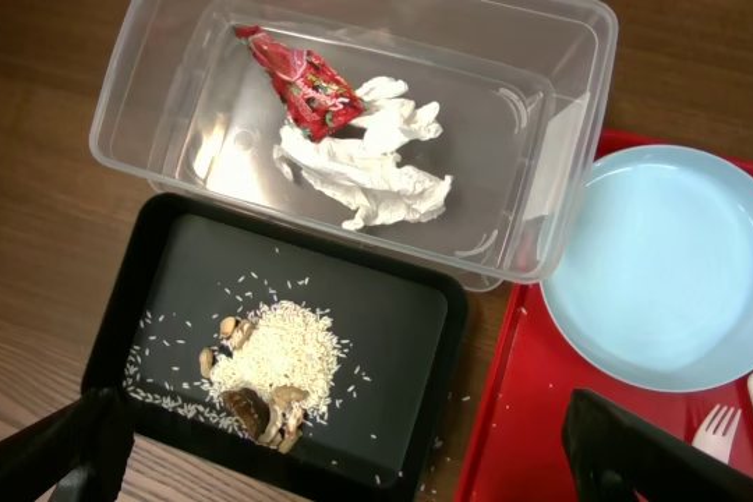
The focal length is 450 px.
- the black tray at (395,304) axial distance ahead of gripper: 245 mm
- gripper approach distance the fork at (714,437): 169 mm
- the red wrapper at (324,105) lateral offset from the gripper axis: 19 mm to the left
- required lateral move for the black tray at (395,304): right
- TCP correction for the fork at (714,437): 273 mm to the right, then 198 mm down
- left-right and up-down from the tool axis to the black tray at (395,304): 39 mm to the right, then 130 mm down
